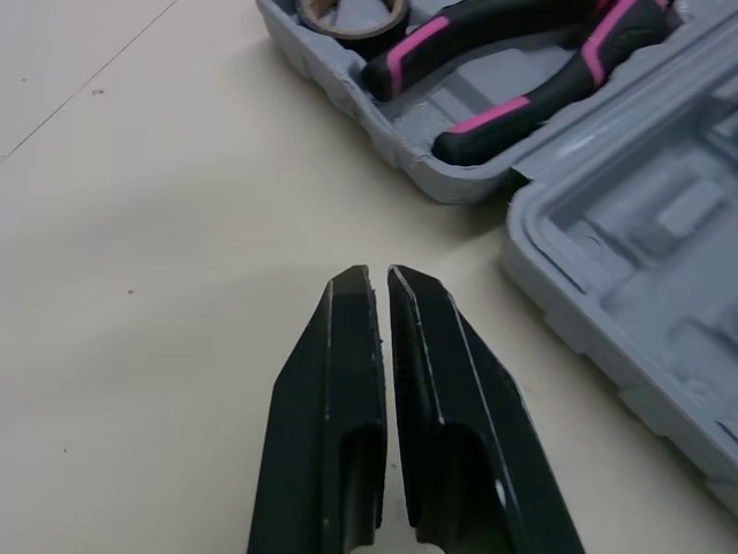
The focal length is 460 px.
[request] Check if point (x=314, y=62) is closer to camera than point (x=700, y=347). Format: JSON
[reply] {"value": false}
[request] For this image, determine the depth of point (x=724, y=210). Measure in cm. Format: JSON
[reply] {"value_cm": 12.7}
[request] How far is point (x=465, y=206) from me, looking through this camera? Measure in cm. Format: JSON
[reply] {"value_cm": 13.8}
